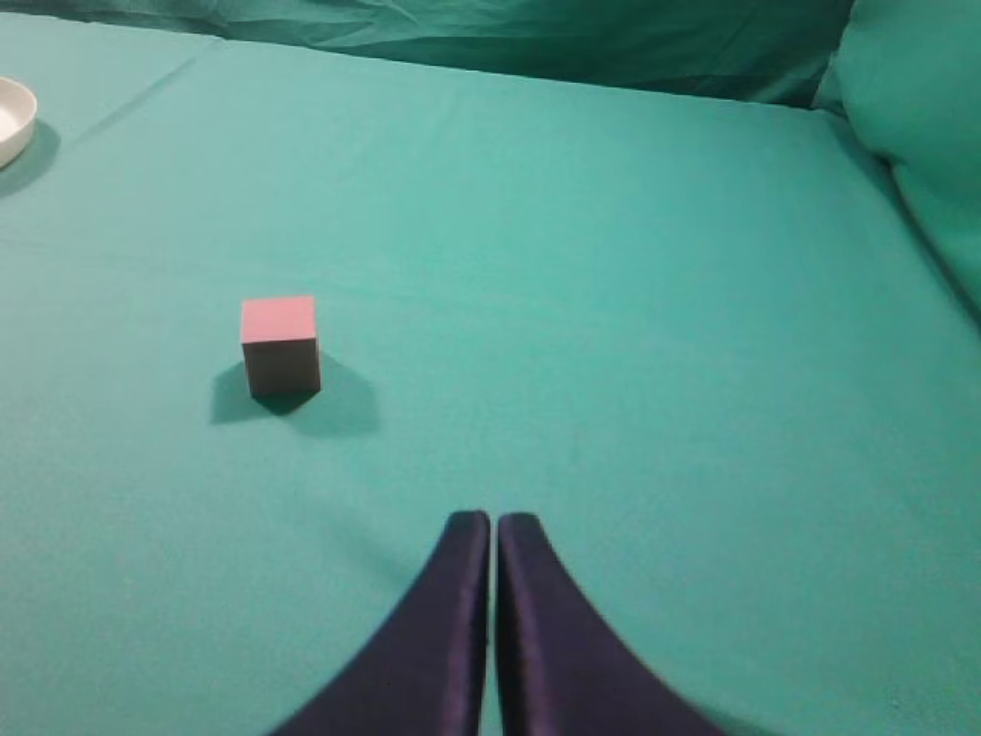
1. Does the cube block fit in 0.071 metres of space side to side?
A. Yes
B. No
A
